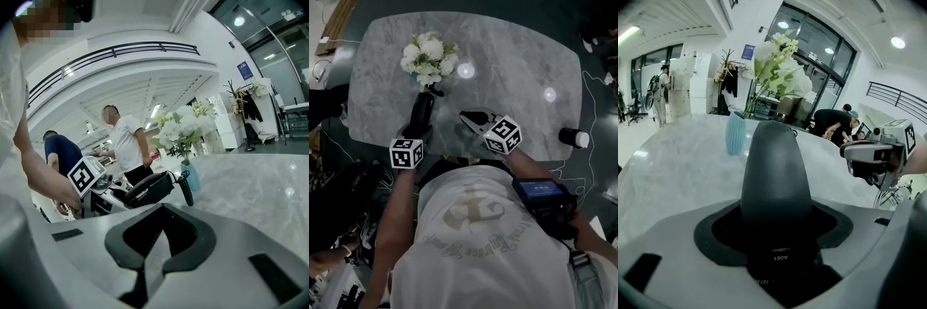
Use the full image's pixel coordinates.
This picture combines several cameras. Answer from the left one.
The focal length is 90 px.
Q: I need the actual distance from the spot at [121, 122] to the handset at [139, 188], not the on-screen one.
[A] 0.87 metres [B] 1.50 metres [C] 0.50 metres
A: A
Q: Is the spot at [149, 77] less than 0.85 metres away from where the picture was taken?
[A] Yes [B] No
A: B
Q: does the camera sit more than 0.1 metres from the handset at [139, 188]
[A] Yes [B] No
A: A
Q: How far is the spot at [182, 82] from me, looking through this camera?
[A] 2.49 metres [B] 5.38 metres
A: A
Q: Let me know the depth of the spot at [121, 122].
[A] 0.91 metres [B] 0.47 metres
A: A
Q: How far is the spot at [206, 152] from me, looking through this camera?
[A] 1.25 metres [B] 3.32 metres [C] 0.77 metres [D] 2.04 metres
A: B
